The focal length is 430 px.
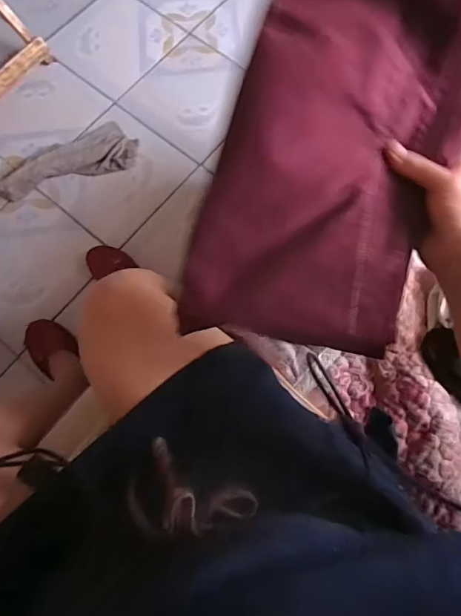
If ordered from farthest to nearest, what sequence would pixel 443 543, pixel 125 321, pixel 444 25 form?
pixel 125 321 → pixel 444 25 → pixel 443 543

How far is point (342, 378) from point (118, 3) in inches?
46.68

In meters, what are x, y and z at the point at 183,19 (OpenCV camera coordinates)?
(-0.130, -0.805, 1.104)

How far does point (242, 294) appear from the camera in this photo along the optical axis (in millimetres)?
380

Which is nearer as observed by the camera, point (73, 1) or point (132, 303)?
point (132, 303)

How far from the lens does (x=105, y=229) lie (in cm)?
104.8

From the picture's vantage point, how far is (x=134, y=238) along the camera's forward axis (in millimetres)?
1001

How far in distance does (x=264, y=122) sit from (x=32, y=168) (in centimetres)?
84.2

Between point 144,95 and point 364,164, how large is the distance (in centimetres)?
91.6

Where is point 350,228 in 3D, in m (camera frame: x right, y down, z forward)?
(0.102, -0.069, 0.351)

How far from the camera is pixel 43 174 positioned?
101.1 cm

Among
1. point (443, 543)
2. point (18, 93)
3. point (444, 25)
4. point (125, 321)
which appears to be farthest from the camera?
point (18, 93)

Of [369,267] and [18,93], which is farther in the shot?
[18,93]

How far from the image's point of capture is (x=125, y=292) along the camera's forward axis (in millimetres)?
517

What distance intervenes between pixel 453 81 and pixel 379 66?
0.063 m

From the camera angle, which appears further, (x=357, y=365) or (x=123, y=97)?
(x=123, y=97)

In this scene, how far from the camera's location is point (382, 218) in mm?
348

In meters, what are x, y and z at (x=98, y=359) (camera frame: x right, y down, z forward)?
(-0.147, 0.052, 0.507)

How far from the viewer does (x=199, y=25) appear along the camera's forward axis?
1.098m

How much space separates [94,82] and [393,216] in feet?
3.335

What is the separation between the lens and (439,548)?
8.11 inches

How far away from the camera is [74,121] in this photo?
3.539ft

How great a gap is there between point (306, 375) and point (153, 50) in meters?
1.015
